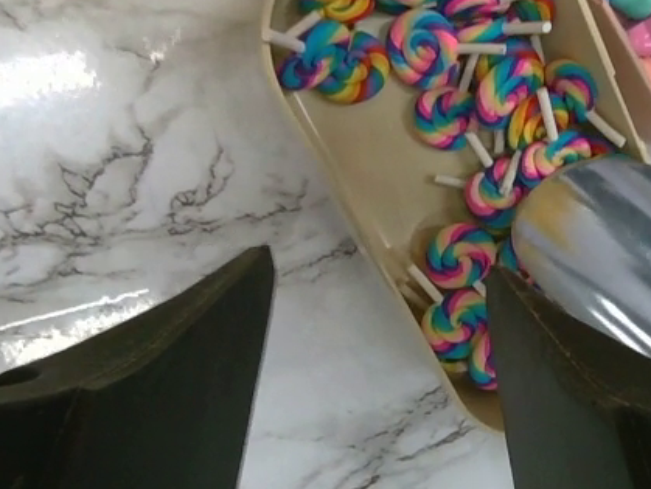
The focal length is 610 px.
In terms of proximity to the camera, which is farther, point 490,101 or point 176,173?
point 176,173

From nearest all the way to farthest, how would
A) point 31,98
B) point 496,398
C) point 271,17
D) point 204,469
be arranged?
point 204,469
point 271,17
point 31,98
point 496,398

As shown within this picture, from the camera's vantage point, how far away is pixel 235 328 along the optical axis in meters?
0.125

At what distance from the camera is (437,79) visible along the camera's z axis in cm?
20.5

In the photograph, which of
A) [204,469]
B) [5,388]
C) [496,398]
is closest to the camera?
[5,388]

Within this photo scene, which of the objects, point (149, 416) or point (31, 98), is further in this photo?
point (31, 98)

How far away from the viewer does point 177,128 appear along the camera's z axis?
0.706 ft

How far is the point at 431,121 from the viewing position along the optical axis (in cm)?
21.0

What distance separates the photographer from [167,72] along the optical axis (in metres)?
0.210

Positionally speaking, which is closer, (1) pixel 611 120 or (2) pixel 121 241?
(1) pixel 611 120

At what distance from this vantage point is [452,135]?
8.37 inches

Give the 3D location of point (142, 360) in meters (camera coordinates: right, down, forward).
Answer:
(-0.025, 0.016, 0.090)

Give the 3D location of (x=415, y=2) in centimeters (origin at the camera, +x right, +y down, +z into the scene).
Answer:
(2.9, -7.8, 18.8)

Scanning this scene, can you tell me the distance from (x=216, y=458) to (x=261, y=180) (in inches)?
4.92

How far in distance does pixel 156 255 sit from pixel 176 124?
4.7 centimetres

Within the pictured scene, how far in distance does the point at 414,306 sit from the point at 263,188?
0.070 meters

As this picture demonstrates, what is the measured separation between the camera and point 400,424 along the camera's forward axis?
255 millimetres

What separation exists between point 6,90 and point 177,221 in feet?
0.222

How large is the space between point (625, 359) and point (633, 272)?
0.102 metres

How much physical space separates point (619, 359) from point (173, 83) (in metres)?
0.174

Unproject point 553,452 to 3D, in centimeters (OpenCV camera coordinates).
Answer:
(3.0, 2.8, 7.9)

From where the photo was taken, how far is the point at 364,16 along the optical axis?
0.196m

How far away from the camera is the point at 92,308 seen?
22.6 cm
